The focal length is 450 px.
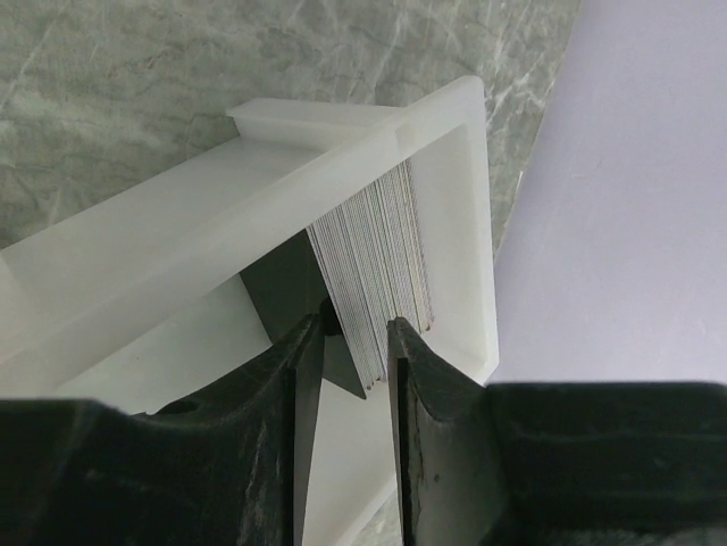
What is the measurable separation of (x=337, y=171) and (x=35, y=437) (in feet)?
0.243

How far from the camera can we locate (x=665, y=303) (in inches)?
12.25

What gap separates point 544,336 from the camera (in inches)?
14.26

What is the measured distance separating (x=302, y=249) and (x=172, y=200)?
1.49 inches

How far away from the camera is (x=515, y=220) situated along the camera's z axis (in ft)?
1.229

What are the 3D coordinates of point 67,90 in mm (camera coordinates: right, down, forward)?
(-84, -49, 122)

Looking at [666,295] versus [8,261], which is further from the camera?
[666,295]

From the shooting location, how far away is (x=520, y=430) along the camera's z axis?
32mm

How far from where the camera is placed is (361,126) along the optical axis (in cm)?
10.7

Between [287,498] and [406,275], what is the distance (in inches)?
3.57

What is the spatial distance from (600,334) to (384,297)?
0.249m

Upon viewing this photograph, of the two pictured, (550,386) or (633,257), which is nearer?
(550,386)

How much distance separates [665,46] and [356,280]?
342mm

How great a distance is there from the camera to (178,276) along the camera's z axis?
0.077 m

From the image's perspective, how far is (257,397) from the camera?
7.9cm

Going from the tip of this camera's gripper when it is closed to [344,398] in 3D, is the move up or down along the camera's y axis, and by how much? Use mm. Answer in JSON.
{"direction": "down", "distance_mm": 34}

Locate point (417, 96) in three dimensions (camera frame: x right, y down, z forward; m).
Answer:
(0.023, -0.086, 0.221)

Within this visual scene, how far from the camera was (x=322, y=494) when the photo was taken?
14.7 cm

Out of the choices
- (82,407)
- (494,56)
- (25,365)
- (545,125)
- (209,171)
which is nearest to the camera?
(82,407)

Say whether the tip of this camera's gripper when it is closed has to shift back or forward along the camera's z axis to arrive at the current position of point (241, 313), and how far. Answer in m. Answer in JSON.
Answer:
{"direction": "forward", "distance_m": 0.032}

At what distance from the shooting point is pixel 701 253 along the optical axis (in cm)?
30.1

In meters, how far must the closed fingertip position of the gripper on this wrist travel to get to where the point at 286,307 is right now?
0.032

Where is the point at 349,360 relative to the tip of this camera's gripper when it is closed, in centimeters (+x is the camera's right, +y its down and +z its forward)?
(-0.5, 1.5, 1.0)

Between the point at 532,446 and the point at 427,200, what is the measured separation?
123 mm

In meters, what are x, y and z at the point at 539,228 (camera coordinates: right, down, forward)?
(0.140, -0.035, 0.374)

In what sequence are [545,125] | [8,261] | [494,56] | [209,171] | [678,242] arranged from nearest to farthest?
[8,261]
[209,171]
[494,56]
[678,242]
[545,125]

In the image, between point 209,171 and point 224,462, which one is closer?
point 224,462
